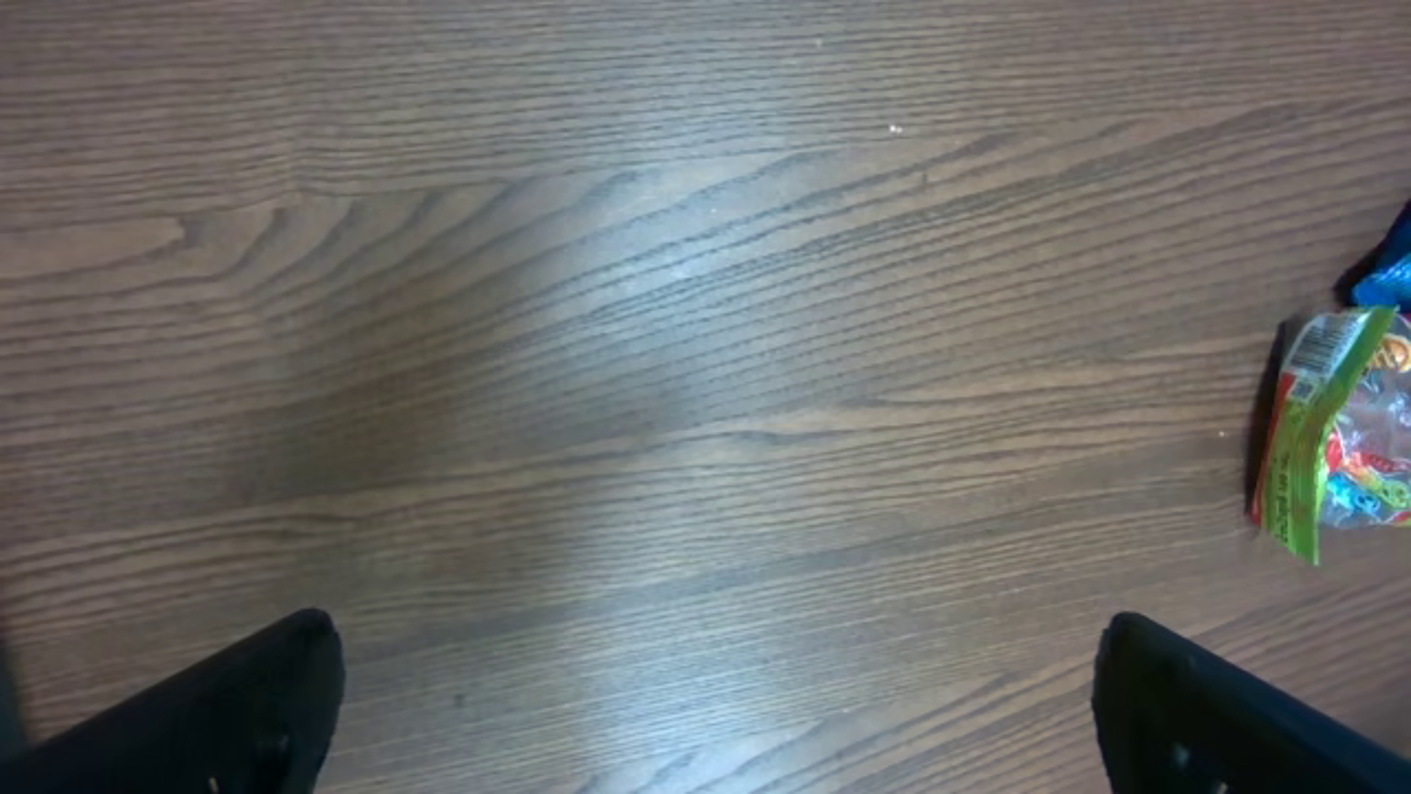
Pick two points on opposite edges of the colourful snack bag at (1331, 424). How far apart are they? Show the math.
Physical size: about 12.0 cm
Edge pixels: (1331, 314), (1331, 526)
Size in pixels = 526 - 314 = 212 px
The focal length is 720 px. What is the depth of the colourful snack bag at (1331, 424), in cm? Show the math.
Depth = focal length * physical size / size in pixels = 720 * 12.0 / 212 = 40.8 cm
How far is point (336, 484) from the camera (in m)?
0.311
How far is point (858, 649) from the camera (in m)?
0.369
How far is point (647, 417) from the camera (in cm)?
33.3
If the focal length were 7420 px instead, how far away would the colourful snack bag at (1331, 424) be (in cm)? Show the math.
Depth = focal length * physical size / size in pixels = 7420 * 12.0 / 212 = 420.0 cm
